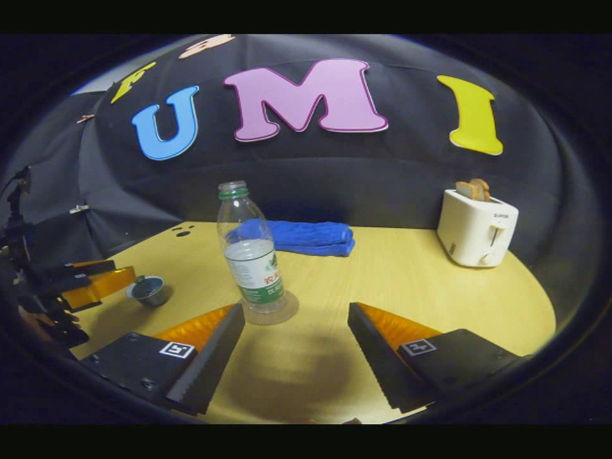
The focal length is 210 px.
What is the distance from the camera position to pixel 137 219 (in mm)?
698

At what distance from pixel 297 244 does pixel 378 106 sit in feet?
1.52

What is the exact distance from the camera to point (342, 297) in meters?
0.32

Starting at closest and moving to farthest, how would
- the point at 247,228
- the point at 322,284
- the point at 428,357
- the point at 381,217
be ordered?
the point at 428,357 < the point at 247,228 < the point at 322,284 < the point at 381,217

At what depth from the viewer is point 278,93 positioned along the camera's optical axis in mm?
455

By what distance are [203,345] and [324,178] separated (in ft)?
1.84

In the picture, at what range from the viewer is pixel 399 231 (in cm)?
56.9

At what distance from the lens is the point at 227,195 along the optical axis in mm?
229

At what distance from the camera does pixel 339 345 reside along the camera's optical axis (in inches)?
8.70

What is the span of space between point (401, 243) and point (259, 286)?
376 millimetres

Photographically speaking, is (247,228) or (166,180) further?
(166,180)

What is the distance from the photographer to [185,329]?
0.09 m

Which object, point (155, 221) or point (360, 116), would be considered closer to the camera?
point (360, 116)

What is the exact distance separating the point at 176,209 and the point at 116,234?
0.36 meters

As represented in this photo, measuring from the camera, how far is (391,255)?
431 millimetres

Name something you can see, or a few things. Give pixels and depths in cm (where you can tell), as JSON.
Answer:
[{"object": "teacup", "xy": [148, 289]}, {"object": "bottle", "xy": [253, 258], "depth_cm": 24.4}, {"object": "white toaster", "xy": [477, 226]}]

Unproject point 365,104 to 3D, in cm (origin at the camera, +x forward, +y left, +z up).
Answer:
(43.5, -15.9, 36.6)

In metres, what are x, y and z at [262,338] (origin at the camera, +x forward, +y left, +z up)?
(0.239, 0.055, -0.162)
